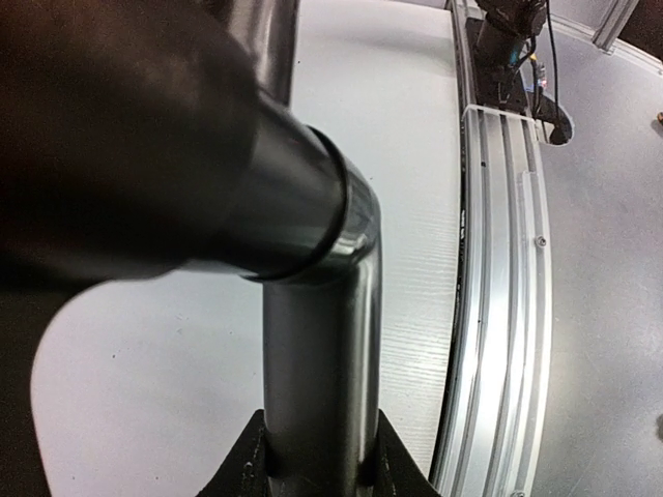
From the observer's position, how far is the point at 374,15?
0.48 metres

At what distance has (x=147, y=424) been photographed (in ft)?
0.88

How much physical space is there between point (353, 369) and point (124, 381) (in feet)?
1.01

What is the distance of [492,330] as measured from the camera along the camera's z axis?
28.1 cm

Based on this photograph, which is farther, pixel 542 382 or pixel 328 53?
pixel 328 53

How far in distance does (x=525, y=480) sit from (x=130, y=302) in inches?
16.11

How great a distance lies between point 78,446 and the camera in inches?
10.09

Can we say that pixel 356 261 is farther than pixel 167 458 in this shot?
No

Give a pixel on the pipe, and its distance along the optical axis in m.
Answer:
[322, 384], 0.069 m

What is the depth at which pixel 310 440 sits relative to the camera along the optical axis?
0.07 m

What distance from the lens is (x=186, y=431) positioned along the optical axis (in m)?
0.27

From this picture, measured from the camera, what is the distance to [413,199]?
0.35 meters

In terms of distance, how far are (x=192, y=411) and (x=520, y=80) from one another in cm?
54.4

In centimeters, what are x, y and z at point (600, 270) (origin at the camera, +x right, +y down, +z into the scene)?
(29.7, 3.0, 29.6)

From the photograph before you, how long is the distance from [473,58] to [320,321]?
18.80 inches

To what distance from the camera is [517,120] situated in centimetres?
37.3

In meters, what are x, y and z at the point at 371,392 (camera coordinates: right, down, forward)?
(0.011, 0.032, 0.071)

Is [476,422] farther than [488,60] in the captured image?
No
